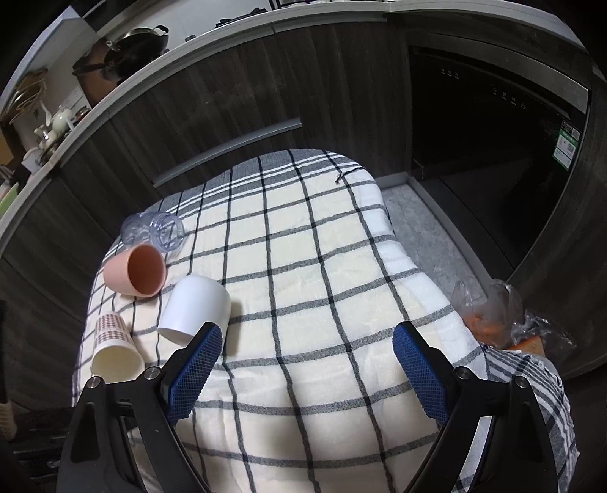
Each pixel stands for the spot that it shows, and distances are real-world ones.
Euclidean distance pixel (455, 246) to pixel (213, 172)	0.920 m
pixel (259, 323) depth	0.228 m
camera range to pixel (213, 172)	0.748 m
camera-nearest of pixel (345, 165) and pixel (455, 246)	pixel (345, 165)
